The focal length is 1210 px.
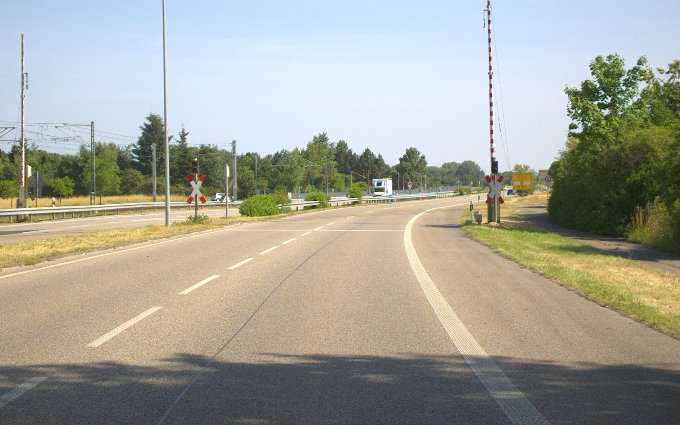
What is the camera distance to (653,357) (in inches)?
440

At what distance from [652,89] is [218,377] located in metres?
47.4

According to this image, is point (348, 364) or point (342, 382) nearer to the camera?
point (342, 382)

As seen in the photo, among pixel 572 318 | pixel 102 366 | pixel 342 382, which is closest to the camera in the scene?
pixel 342 382

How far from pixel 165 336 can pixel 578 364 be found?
14.0ft

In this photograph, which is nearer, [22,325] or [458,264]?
[22,325]

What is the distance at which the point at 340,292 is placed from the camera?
17.8m

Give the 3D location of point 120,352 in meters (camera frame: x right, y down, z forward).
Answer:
(-2.00, 1.32, 11.18)

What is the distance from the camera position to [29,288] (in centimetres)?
1810

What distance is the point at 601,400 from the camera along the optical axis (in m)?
8.84

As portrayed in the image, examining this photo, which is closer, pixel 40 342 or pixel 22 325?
pixel 40 342

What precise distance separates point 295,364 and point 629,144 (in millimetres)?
38744

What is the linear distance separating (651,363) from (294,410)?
3.88 meters

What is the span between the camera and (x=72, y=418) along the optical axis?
318 inches

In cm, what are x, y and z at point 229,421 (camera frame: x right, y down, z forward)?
(-71, 139, 797)

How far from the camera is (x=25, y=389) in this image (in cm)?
912

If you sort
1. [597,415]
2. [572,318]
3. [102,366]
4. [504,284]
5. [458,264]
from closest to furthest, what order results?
[597,415]
[102,366]
[572,318]
[504,284]
[458,264]

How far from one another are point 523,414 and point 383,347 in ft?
11.6

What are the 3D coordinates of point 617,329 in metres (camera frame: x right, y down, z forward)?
(3.11, 1.34, 13.47)

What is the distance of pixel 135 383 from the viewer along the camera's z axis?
31.1 feet

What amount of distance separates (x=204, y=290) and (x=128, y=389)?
8999 millimetres

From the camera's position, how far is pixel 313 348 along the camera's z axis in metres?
11.6

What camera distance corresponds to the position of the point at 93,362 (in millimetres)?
10488
